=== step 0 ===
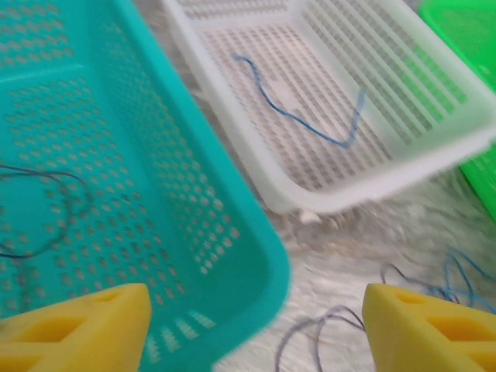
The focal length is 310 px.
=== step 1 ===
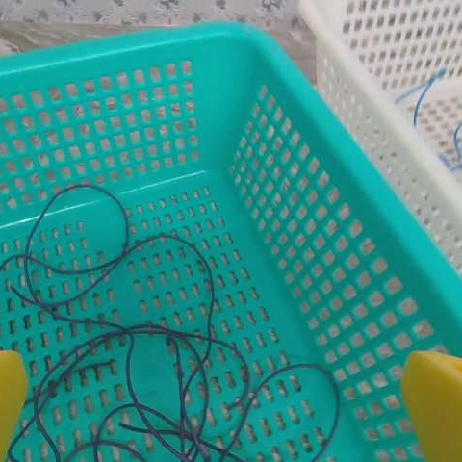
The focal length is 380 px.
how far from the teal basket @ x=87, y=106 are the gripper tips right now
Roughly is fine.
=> ~200 millimeters
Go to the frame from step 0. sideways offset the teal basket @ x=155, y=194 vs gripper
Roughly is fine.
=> left: 90 millimeters
